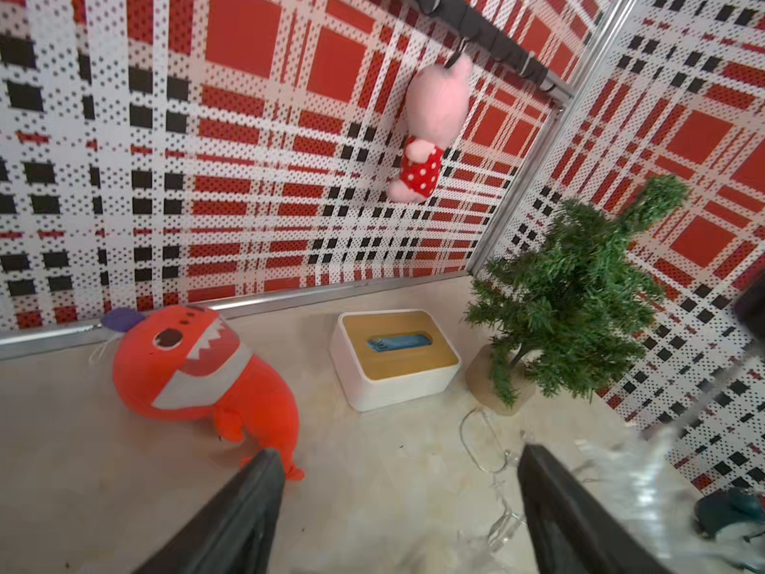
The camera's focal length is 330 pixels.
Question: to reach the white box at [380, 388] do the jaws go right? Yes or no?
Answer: No.

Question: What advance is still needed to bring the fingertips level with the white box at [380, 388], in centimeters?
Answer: 26.3

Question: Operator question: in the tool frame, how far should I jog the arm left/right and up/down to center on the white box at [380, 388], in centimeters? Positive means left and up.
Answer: [+2.5, -22.8]

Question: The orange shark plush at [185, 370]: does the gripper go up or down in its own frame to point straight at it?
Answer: down

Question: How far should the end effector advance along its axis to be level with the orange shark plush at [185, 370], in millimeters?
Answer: 179

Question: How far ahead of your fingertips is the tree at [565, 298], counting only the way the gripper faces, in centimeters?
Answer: 33.7

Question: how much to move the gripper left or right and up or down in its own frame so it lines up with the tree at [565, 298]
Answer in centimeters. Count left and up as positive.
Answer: [-23.3, -14.5]

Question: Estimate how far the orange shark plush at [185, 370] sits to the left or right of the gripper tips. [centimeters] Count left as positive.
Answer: +20.3

